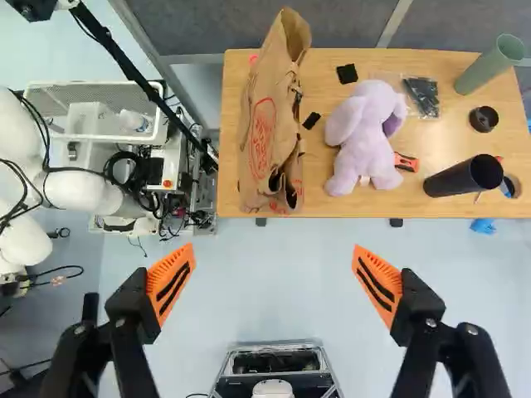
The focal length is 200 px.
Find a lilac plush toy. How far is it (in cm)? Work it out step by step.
Position in the image: (365, 138)
Endpoints: (365, 80), (365, 177)
Size in pixels = 177 − 80 = 97 px
True size ≈ 24.5 cm
Depth = focal length × true size / size in pixels = 200 × 24.5 / 97 = 50.5 cm
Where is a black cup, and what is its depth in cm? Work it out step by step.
Position in the image: (457, 178)
Endpoints: (461, 161), (468, 193)
Size in pixels = √((468 − 461)² + (193 − 161)²) = 33 px
True size ≈ 8.1 cm
Depth = focal length × true size / size in pixels = 200 × 8.1 / 33 = 49.1 cm
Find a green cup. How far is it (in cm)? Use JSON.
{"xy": [490, 65], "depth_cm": 53.3}
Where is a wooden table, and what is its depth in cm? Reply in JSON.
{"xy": [319, 199], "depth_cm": 62.3}
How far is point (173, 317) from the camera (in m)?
1.249
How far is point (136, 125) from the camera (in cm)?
71.4
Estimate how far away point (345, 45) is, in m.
0.713
